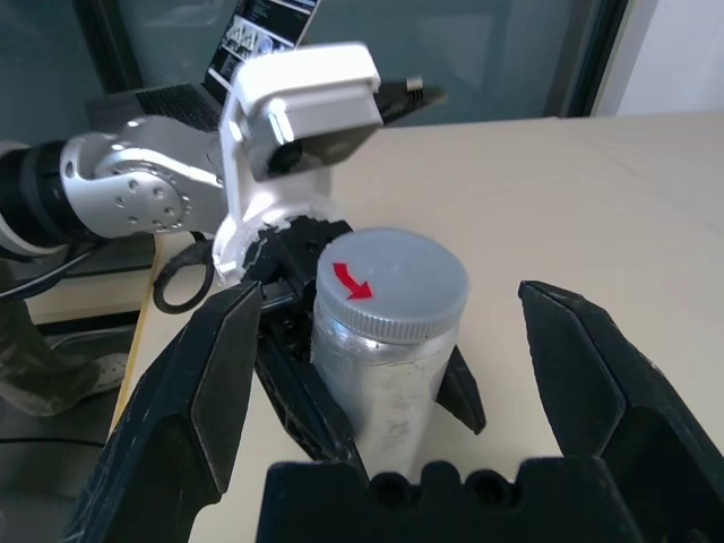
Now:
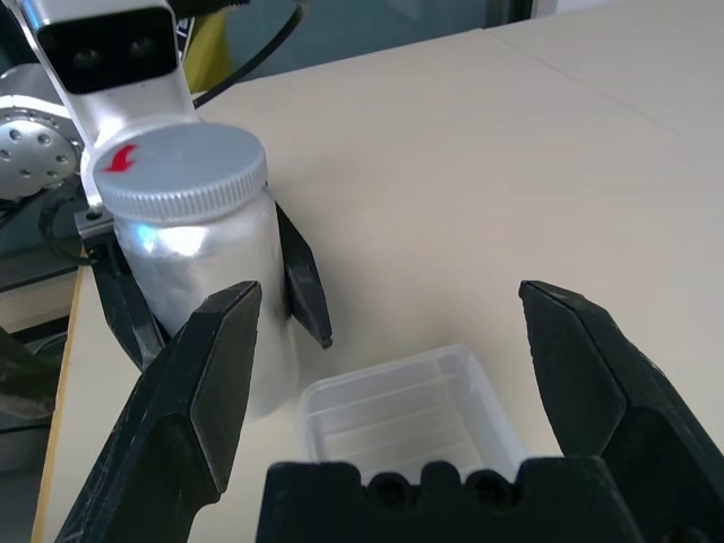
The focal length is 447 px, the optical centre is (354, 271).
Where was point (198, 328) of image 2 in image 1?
on the gripper
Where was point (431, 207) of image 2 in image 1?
[499, 298]
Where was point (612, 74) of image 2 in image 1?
[687, 186]
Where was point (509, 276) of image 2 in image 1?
hidden
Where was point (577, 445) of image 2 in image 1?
on the gripper
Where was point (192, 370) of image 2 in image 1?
on the gripper
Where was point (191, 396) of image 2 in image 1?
on the gripper
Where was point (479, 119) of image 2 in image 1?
[550, 211]
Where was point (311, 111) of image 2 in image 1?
[381, 172]
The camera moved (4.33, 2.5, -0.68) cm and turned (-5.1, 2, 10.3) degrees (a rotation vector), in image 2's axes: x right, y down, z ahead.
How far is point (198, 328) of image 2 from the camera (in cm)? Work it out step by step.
In image 1: it moves with the camera, so can't triangulate
Depth by eye: about 9.4 cm
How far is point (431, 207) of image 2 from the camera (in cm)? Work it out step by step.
In image 1: (499, 298)
Lens distortion: small
Corrected for the turn = (499, 298) rotated by (5.1, -2, -10.3) degrees = (481, 234)
Parallax in x = 481 - 431 = 50 px
Pixels from centre = 481 - 354 = 127 px
Depth = (focal length * move right - pixels from centre * move ahead) / parallax = (447 * 4.33 - 127 * (-0.68)) / 50 = (1935.51 - (-86.36)) / 50 = 2021.87 / 50 = 40.4 cm
